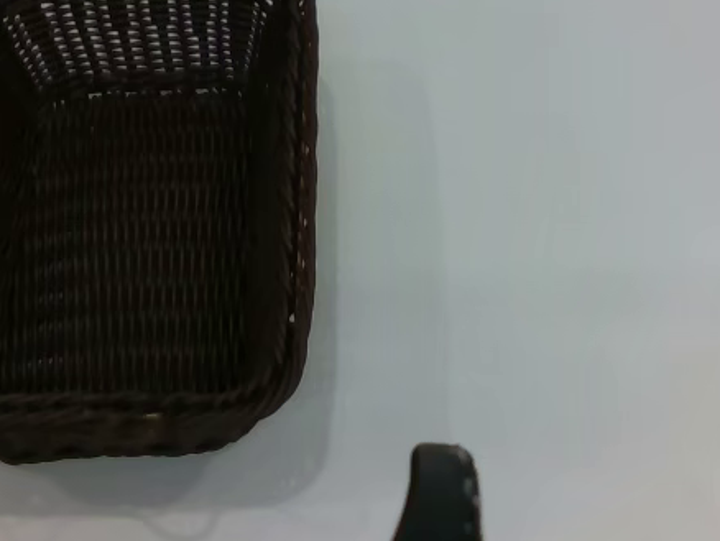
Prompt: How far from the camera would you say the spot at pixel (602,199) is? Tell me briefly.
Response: Roughly 22.7 inches.

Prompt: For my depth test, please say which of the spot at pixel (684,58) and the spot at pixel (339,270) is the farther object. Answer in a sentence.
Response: The spot at pixel (684,58) is farther.

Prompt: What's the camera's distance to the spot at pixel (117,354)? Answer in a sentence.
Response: The camera is 20.6 inches from the spot at pixel (117,354).

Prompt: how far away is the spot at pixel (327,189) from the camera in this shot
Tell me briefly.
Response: 22.9 inches from the camera.

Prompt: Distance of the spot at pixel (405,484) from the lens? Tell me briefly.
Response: Estimated at 19.1 inches.

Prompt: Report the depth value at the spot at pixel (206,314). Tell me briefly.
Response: About 21.0 inches.

